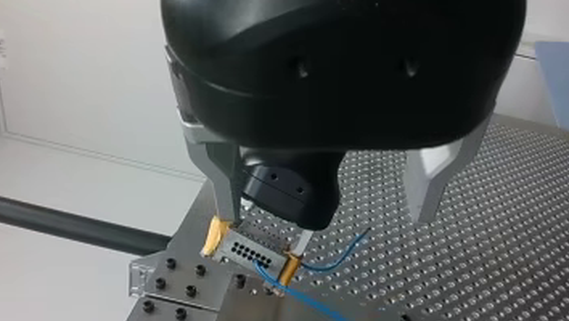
Of the point at (455, 291) and the connector near (253, 251), the one farther from the camera is the point at (455, 291).
Of the point at (68, 227) and the point at (145, 178), the one farther from the camera is the point at (145, 178).
Of the point at (122, 307) and the point at (143, 143), the one farther from the camera is the point at (143, 143).
The distance between the lens and the point at (84, 66) is 1.7 m.
The point at (40, 188) sits 1.6 m from the camera.
As the crow flies, the point at (145, 178) to the connector near (253, 251) is 1.6 m.
